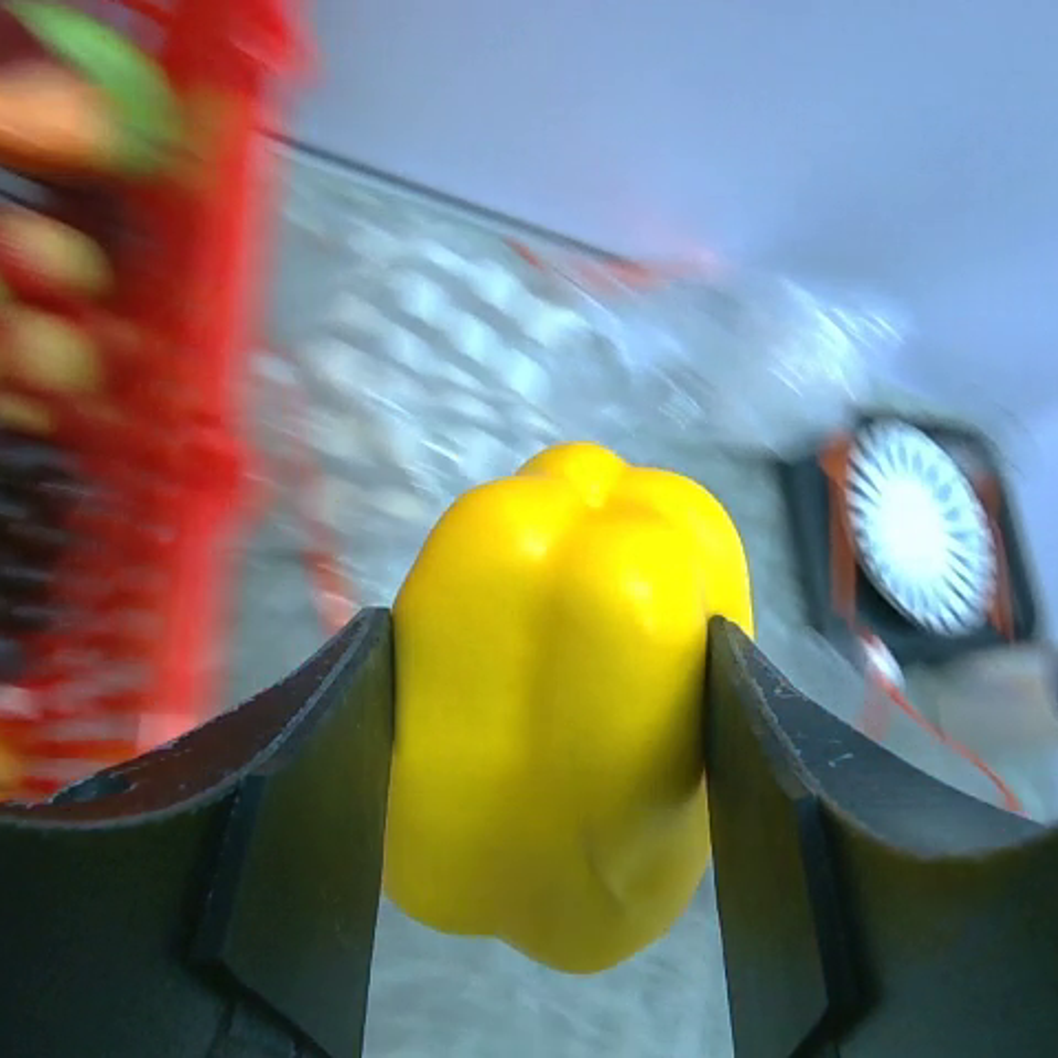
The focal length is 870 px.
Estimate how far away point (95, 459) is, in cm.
36.9
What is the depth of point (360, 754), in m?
0.110
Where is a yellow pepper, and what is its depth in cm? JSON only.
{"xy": [558, 600], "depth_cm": 12.7}
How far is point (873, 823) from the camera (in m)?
0.064
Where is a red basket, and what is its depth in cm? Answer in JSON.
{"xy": [122, 682], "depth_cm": 25.5}
